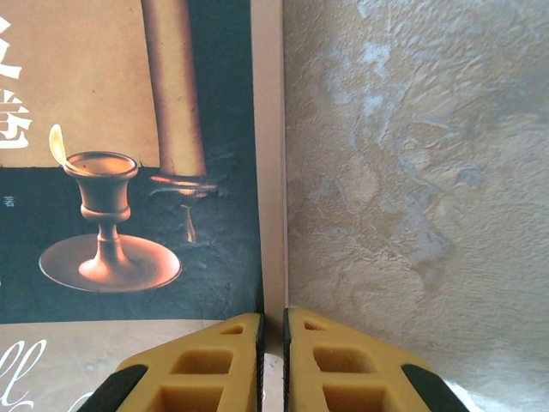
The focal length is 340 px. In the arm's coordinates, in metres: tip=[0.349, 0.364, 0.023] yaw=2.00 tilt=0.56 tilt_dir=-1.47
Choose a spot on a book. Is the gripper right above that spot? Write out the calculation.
Book: pixel (129, 171)
Spot straight below the gripper: (275, 325)
Gap right in the picture ≈ -0.032 m
Gap up in the picture ≈ 0.043 m
Picture right, in the arm's axes = (cos(yaw), sin(yaw)) = (cos(2.00), sin(2.00)) = (-0.416, 0.909)
Picture up, in the arm's axes = (-sin(yaw), cos(yaw)) = (-0.909, -0.416)
Move = gap right · picture right + gap up · picture up = -0.032 · (-0.416, 0.909) + 0.043 · (-0.909, -0.416) = (-0.026, -0.047) m
New position = tip + move = (0.349, 0.364) + (-0.026, -0.047) = (0.323, 0.317) m
Length of the move = √((-0.026)² + (-0.047)²) = 0.054 m
Lined up (within 0.02 m)? 0.054 ≥ 0.02, so no
